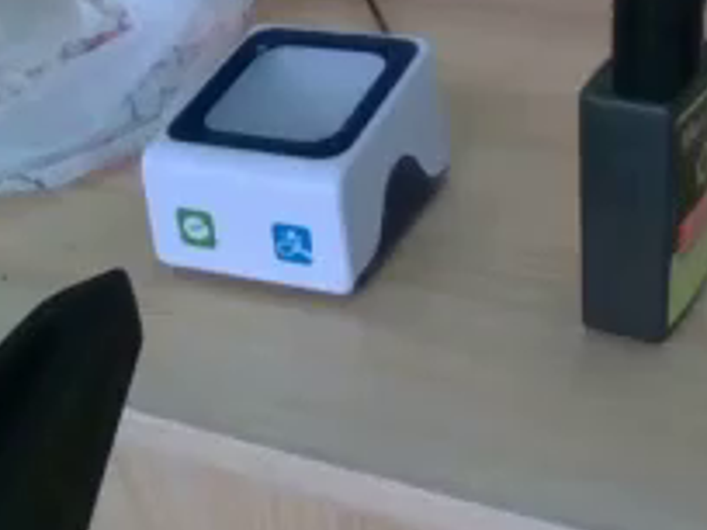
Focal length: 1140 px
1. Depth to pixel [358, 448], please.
Around 41.5 cm.
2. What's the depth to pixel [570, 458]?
I'd estimate 39.0 cm.
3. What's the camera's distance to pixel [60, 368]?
Its depth is about 10.6 cm.
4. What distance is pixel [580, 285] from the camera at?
Depth: 46.8 cm.
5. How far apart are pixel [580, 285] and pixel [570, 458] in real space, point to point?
Looks like 10.0 cm.
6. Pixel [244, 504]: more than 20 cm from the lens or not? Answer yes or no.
Yes.
